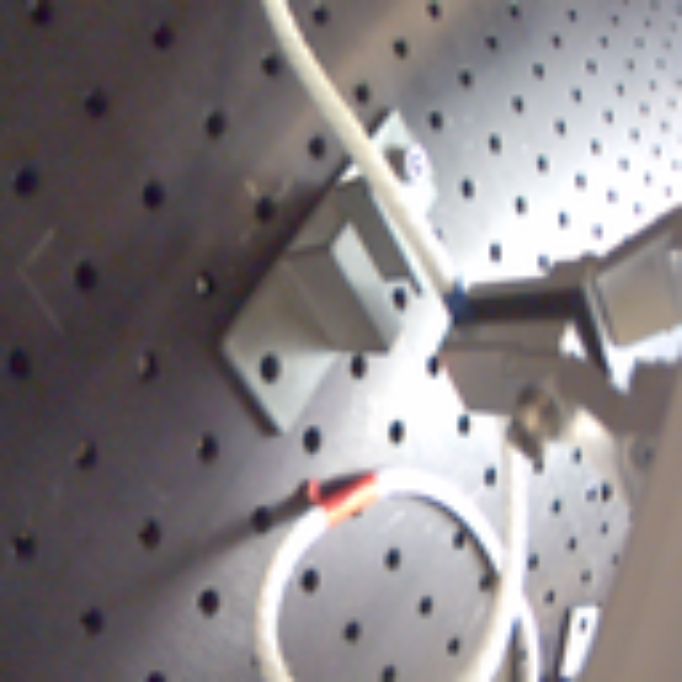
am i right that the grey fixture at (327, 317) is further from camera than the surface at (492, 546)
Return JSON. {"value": false}
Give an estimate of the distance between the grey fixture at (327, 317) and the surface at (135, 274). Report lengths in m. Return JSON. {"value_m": 0.057}
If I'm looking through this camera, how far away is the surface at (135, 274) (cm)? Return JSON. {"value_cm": 14.3}
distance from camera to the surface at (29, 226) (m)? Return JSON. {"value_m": 0.125}
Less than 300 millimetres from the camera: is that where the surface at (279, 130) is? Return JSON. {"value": true}
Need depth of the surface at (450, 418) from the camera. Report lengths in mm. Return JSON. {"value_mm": 214}
